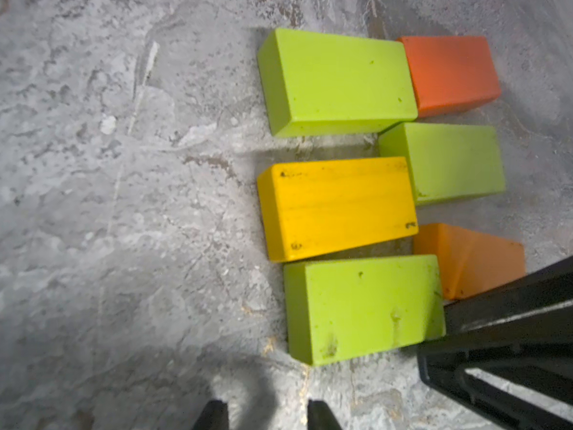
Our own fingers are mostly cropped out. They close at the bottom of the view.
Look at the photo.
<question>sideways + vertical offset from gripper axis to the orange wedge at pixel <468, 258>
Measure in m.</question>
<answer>0.077 m to the right, 0.025 m up.</answer>
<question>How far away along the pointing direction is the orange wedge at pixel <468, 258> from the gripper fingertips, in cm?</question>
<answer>4.5 cm.</answer>
